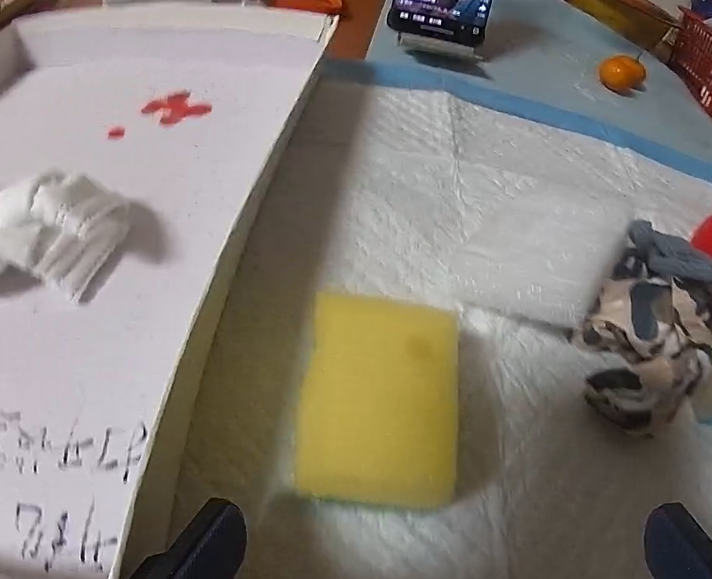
is the stand at (438, 46) closer than 6 inches to the camera
Write 1 for yes and 0 for no.
0
Can you tell how far pixel (310, 327) is from the camera (inches)? Answer in a sentence.
In this image, the depth of pixel (310, 327) is roughly 6.7 inches.
Looking at this photo, would you say pixel (247, 128) is nearer to the camera than the yellow sponge at (377, 403)? Write 1 for yes and 0 for no.
0
Estimate the distance between the camera and pixel (707, 149). (Unit: inches) Tell me briefly.
By my estimate, pixel (707, 149) is 14.6 inches from the camera.
Not the pixel distance, the real one: how far is pixel (89, 432) from pixel (247, 128) (inches)? Answer in a sentence.
A string stretched from pixel (89, 432) to pixel (247, 128) would measure 6.6 inches.
